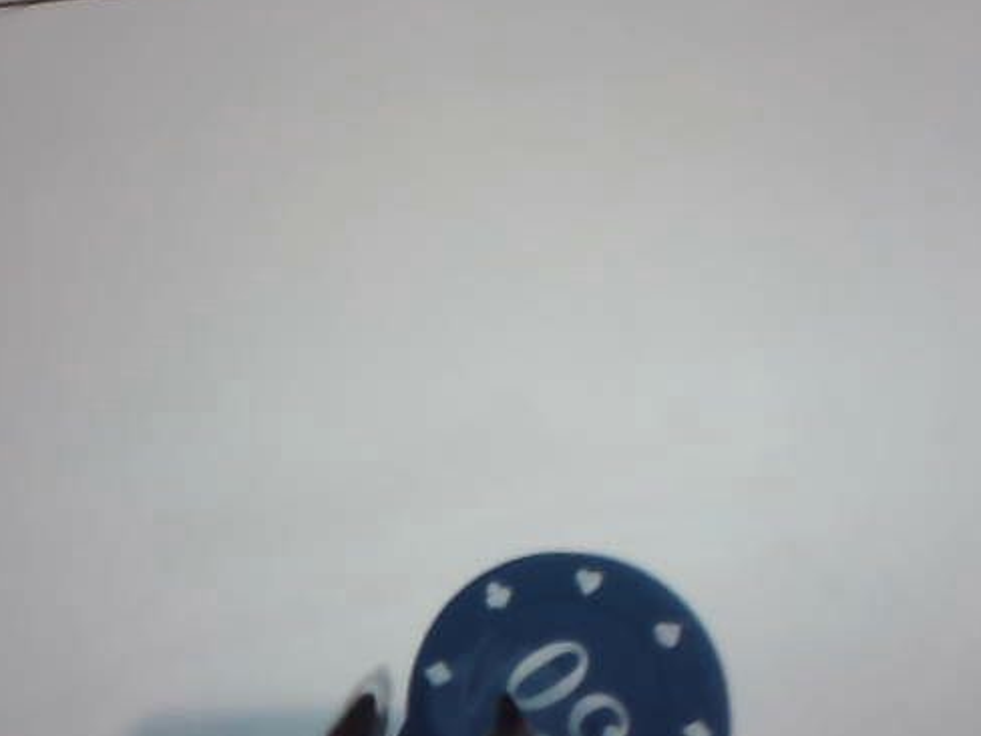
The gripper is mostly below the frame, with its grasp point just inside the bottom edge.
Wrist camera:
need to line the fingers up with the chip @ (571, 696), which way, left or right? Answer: right
